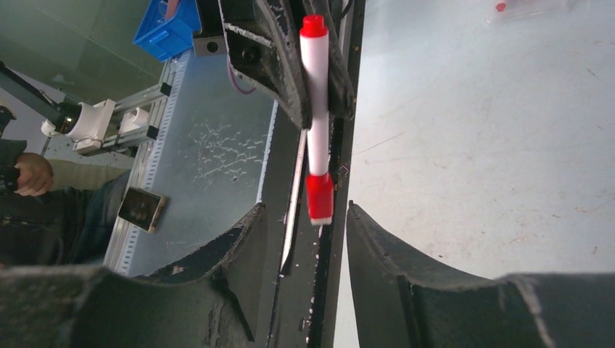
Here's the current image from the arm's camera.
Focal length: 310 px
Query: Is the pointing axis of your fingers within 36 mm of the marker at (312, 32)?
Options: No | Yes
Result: No
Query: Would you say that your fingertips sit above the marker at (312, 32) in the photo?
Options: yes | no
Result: no
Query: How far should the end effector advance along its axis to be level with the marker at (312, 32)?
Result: 2.5 cm.
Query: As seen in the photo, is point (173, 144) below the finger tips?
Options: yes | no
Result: no
